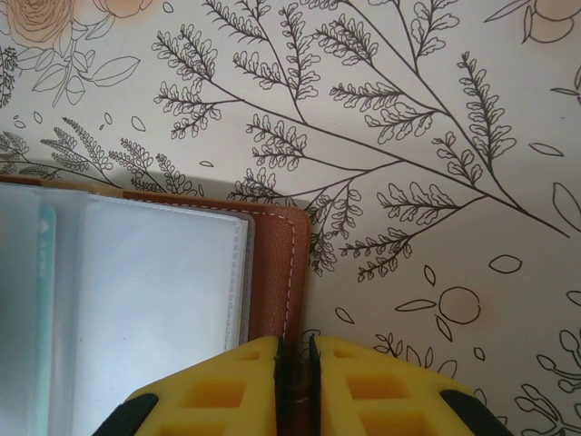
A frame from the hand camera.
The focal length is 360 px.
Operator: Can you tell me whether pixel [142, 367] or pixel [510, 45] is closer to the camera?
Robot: Pixel [510, 45]
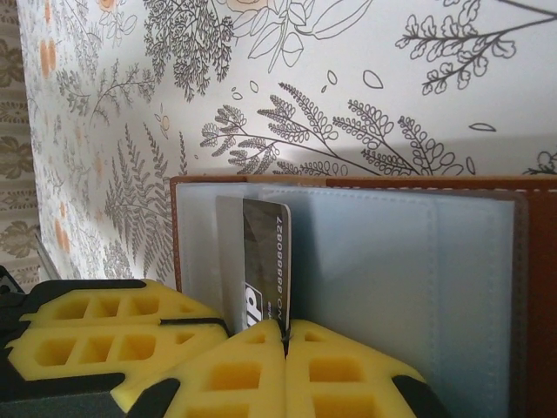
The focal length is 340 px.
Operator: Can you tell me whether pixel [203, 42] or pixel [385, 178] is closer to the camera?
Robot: Pixel [385, 178]
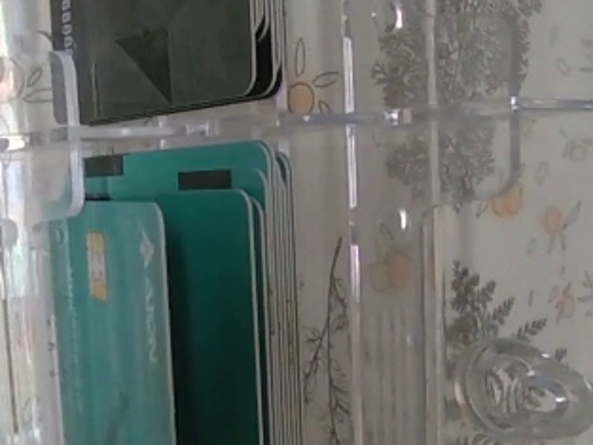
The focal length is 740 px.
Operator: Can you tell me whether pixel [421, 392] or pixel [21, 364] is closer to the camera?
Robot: Pixel [21, 364]
